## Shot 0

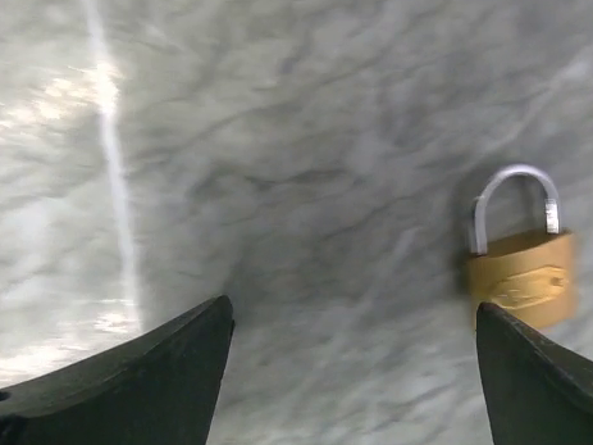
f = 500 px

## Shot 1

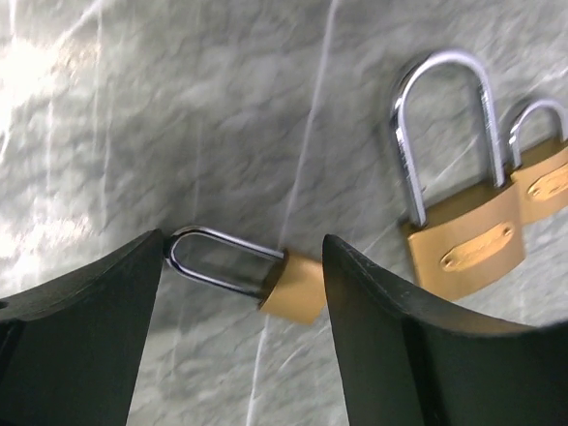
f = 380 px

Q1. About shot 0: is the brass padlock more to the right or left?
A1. Right

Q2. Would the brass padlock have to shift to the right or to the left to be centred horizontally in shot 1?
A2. Left

